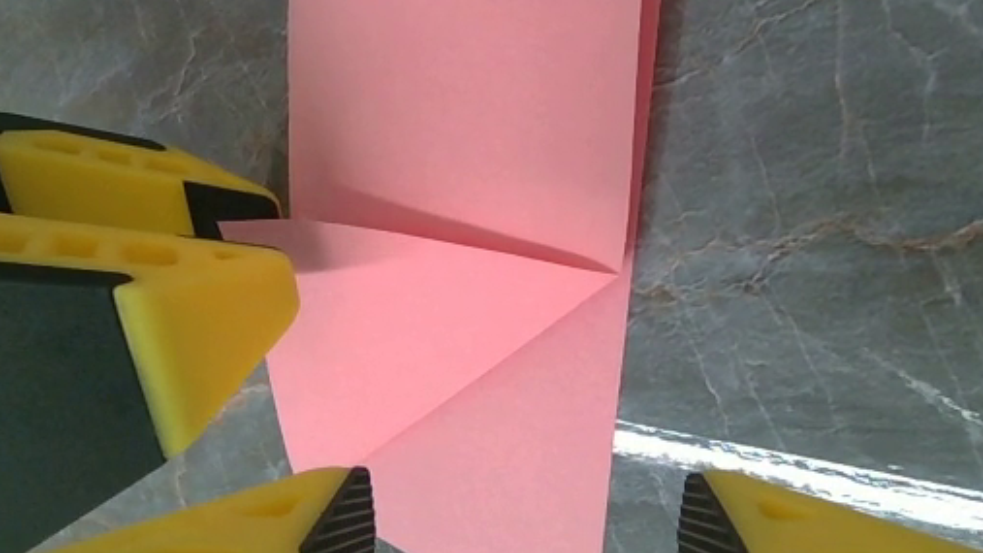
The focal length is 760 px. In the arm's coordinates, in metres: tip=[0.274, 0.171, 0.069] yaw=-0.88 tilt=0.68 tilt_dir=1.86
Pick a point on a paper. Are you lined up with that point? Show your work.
Paper: pixel (460, 10)
Going straight down, the gripper lands at: (709, 364)
Gap right in the image ≈ -0.052 m
Gap up in the image ≈ 0.063 m
Image right, in the arm's axes = (cos(yaw), sin(yaw)) = (cos(-0.88), sin(-0.88)) = (0.637, -0.771)
Image up, in the arm's axes = (-sin(yaw), cos(yaw)) = (0.771, 0.637)
Move = gap right × image right + gap up × image up = -0.052 × (0.637, -0.771) + 0.063 × (0.771, 0.637) = (0.015, 0.080) m
New position = tip + move = (0.274, 0.171) + (0.015, 0.080) = (0.289, 0.251) m
Distance to move = √(0.015² + 0.080²) = 0.081 m
Lined up (within 0.02 m)? 0.081 ≥ 0.02, so no
